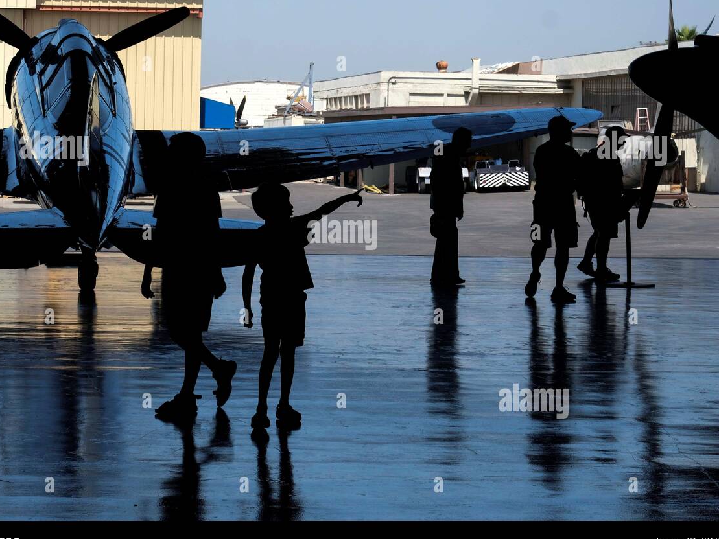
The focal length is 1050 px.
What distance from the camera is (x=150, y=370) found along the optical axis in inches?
338

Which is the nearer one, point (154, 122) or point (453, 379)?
point (453, 379)

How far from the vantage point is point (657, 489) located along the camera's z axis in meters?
5.34

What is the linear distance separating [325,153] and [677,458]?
11.2 metres

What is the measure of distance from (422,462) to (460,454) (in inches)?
11.7

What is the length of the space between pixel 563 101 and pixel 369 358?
54.6 meters

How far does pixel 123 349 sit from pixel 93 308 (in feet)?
9.17

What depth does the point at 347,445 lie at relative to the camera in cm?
621

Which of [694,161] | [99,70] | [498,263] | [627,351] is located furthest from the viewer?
[694,161]

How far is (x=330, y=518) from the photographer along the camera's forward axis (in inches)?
188

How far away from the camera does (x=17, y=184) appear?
14.8 metres

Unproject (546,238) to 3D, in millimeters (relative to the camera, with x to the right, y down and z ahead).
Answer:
(2359, -388, 13319)

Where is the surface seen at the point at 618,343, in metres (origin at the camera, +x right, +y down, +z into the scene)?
(2.49, 0.71, 10.16)

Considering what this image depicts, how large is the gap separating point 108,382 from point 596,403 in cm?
364

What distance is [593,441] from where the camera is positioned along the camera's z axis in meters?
6.37

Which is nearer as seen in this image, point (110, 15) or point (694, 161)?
point (110, 15)

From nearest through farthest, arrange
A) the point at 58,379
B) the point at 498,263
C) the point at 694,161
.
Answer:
the point at 58,379
the point at 498,263
the point at 694,161

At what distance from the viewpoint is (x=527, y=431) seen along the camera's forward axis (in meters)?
6.62

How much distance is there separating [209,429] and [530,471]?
2.06 m

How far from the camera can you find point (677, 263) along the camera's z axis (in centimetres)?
1861

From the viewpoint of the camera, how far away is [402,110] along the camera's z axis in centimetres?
5374

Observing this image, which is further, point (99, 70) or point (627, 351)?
point (99, 70)

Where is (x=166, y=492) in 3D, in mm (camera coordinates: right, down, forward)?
(-955, 1101, 5207)
